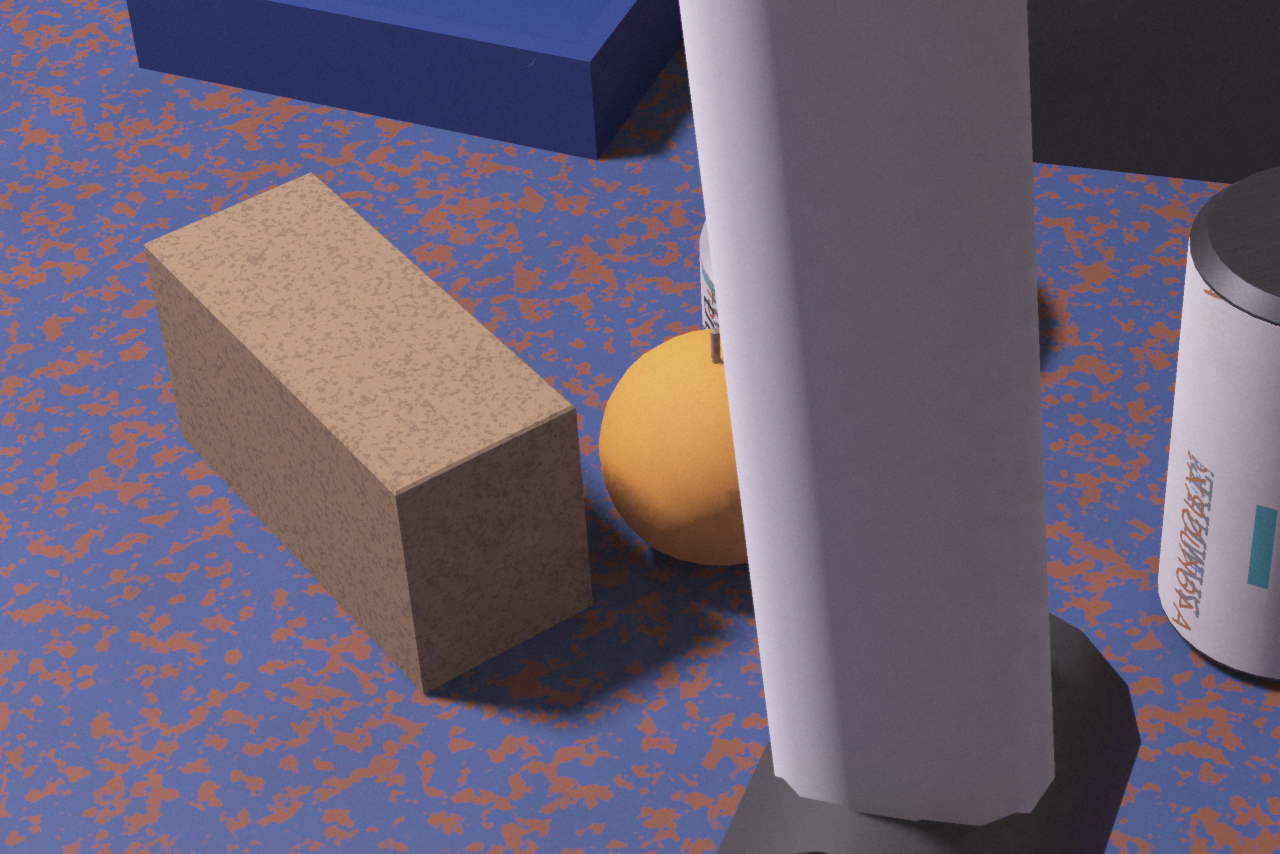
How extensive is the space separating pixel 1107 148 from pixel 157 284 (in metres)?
0.307

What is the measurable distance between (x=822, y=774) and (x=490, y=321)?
353 mm

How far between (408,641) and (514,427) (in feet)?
0.215

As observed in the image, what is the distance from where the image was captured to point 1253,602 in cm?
71.8

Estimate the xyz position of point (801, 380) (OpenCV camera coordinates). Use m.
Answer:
(0.027, -0.008, 0.476)

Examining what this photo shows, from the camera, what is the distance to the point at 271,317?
2.491ft

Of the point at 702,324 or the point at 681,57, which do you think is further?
the point at 681,57

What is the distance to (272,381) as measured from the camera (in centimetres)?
74.5

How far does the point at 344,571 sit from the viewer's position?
76.1cm

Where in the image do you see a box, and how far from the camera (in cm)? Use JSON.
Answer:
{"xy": [374, 428], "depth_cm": 72.2}

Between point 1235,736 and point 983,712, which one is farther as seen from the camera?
point 1235,736

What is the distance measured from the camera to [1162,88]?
0.886m

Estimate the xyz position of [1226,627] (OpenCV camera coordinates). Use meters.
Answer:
(0.149, 0.051, 0.728)

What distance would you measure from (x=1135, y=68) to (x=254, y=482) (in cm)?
30.2

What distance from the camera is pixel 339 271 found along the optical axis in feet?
2.537

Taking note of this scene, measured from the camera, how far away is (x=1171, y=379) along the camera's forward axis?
32.73 inches

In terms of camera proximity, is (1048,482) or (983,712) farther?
(1048,482)

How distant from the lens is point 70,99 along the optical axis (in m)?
0.973
